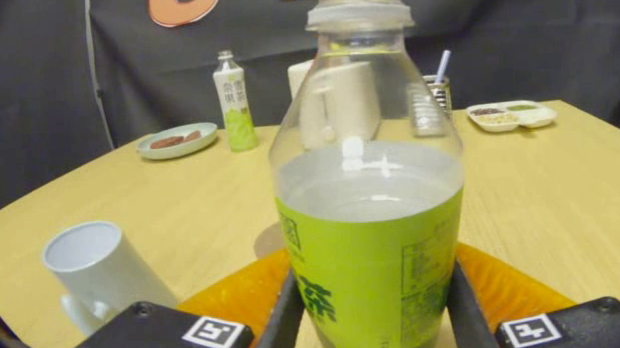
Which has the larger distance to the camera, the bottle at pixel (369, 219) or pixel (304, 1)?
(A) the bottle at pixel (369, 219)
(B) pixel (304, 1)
B
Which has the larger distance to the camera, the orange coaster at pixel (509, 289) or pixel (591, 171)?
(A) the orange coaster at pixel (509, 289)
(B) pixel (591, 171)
B
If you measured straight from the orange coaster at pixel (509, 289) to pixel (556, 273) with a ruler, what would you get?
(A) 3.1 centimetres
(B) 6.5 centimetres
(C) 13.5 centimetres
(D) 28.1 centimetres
C
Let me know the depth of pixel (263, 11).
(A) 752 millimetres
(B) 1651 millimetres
A
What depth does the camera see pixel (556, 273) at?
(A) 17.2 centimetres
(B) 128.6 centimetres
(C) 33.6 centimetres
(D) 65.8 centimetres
A
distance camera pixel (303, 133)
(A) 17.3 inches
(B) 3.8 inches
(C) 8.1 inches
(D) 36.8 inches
B
